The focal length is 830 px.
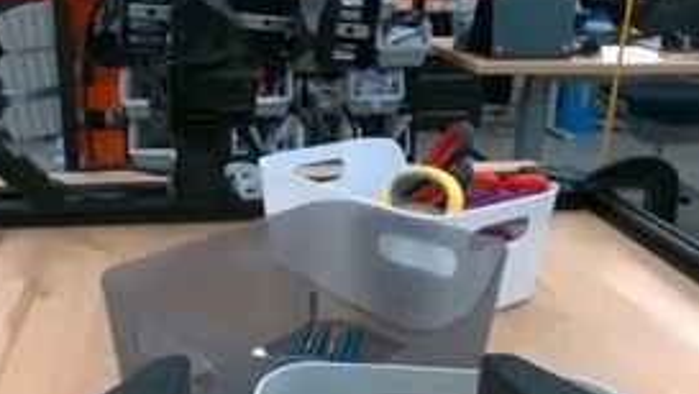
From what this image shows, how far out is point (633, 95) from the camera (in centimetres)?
333.1

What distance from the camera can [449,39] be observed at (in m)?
2.645

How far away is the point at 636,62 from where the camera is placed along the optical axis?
2.442 metres

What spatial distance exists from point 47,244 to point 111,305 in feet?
0.999

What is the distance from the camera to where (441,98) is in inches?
113.31

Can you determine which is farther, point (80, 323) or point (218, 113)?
point (218, 113)

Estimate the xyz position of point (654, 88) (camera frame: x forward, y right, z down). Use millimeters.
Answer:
(3300, 1135, -405)

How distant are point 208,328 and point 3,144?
0.353 metres

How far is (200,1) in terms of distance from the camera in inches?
21.73

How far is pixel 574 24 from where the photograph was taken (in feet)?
8.983

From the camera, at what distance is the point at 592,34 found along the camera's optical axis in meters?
2.680

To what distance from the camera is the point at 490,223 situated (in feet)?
1.770

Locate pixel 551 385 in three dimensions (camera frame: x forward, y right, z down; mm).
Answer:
(95, 22, 21)

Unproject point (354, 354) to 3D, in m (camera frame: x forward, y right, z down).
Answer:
(0.511, 0.002, 0.098)

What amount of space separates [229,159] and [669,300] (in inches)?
14.97

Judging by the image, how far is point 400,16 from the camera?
7.938ft

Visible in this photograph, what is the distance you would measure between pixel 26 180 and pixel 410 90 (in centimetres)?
187.6

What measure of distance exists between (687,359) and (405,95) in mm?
2025

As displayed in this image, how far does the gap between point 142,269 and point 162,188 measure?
1.184 feet
